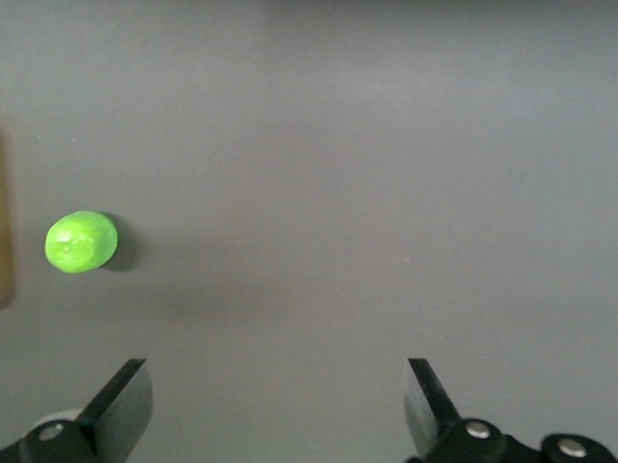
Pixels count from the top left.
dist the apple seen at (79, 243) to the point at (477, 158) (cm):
49.4
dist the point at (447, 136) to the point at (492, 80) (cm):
8.3
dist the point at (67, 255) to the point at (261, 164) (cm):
25.5
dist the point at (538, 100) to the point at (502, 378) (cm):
37.8
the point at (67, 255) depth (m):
0.499
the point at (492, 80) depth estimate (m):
0.519
